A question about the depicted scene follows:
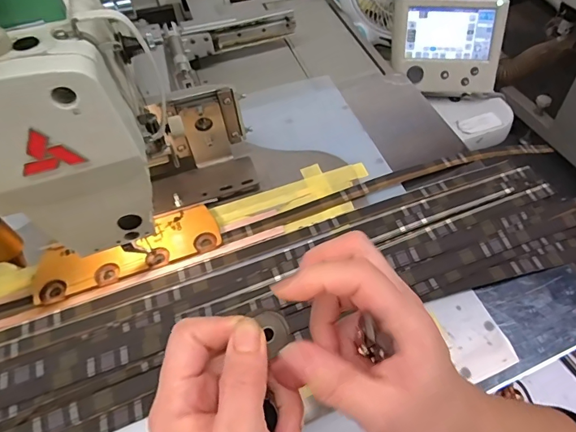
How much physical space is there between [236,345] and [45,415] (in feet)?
0.895

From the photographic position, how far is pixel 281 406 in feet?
0.746

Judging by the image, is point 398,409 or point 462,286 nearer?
point 398,409

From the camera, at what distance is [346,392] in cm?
20.3

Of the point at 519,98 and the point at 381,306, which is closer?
the point at 381,306

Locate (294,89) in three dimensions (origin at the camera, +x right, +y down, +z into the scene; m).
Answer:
(0.011, -0.193, 0.630)

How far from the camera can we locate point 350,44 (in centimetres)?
71.7

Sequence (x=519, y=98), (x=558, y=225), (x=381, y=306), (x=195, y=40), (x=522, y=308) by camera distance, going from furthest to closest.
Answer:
(x=519, y=98) → (x=195, y=40) → (x=558, y=225) → (x=522, y=308) → (x=381, y=306)

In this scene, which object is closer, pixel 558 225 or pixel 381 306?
pixel 381 306

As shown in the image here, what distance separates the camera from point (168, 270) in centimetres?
47.0

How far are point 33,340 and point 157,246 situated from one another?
0.132 m

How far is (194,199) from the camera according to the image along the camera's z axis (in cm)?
50.7

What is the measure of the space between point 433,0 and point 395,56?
11.5 cm

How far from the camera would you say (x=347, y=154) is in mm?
558

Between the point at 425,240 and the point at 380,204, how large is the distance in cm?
7.3

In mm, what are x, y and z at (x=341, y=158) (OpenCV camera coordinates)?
(73, -77, 556)

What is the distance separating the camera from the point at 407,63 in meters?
0.738

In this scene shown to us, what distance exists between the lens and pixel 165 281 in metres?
0.464

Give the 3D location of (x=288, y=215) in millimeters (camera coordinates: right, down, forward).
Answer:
(2, -2, 496)

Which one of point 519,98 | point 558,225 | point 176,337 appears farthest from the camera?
point 519,98

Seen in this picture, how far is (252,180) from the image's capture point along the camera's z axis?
51.7 centimetres

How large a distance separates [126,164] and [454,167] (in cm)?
38.6

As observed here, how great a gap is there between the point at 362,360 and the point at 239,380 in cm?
7.7
